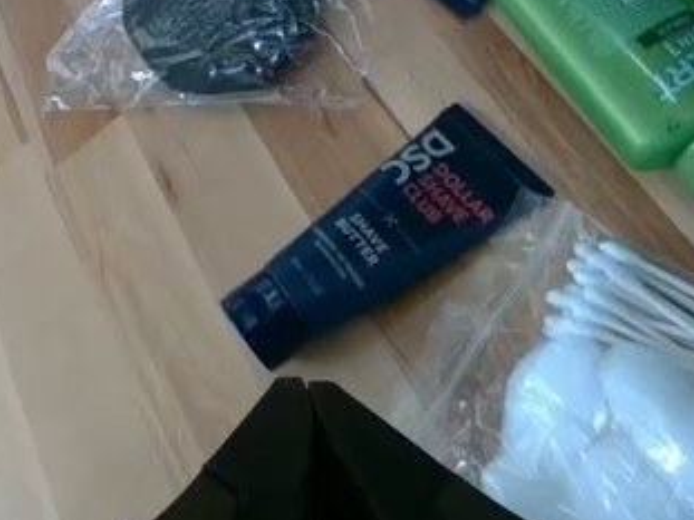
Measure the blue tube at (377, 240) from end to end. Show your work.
Actual size ≈ 10.1 cm
Edges: (244, 339), (505, 147)
Size in pixels = √((505 - 244)² + (339 - 147)²) = 324 px
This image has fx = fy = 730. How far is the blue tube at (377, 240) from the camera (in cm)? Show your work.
Distance = focal length · actual size / size in pixels = 730 · 10.1 / 324 = 22.8 cm
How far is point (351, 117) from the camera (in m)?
0.26
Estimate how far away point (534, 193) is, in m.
0.22
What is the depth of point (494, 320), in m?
0.21
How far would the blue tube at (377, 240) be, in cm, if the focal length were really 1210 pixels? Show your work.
Distance = focal length · actual size / size in pixels = 1210 · 10.1 / 324 = 37.7 cm
